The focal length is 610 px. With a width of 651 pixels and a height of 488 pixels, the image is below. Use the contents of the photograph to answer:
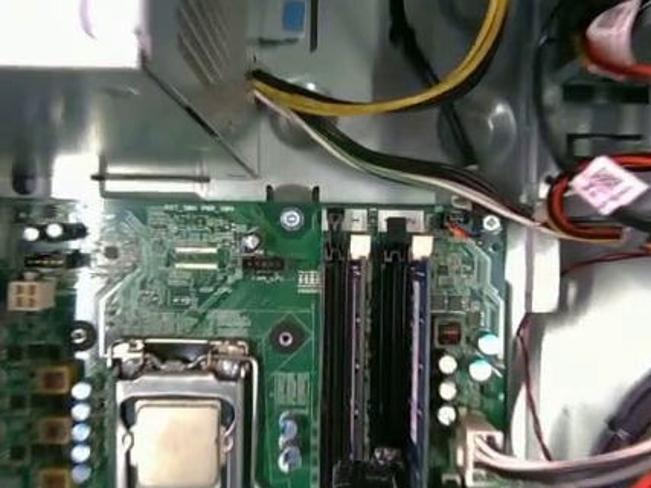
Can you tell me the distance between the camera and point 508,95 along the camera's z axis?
23.2 centimetres

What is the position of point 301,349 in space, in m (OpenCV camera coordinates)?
(-0.009, 0.039, 0.221)

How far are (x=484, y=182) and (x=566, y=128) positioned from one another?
0.04m

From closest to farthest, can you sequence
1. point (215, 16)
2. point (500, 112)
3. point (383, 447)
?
point (215, 16) → point (383, 447) → point (500, 112)

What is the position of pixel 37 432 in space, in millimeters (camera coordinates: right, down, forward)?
(-105, 69, 219)

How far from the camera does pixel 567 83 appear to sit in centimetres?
22.4

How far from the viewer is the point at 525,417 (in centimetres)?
23.1

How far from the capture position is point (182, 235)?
0.722 ft

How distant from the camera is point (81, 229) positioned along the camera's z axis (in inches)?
8.62

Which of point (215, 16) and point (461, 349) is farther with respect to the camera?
point (461, 349)

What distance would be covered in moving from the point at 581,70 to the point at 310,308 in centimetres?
12.9

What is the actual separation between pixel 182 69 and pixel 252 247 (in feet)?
0.41

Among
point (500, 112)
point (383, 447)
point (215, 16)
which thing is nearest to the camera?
point (215, 16)

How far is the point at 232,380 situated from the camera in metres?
0.22

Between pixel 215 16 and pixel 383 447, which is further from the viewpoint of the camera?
pixel 383 447

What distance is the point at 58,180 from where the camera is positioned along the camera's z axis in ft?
0.73

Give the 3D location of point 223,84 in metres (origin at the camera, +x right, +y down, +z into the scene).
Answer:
(-0.024, -0.038, 0.144)

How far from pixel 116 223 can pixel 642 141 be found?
0.20m

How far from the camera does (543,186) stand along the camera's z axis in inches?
8.90

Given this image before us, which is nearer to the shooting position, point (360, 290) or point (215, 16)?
point (215, 16)

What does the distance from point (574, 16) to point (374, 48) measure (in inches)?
2.99

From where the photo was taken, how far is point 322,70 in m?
0.23

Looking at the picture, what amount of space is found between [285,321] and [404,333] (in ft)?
0.14
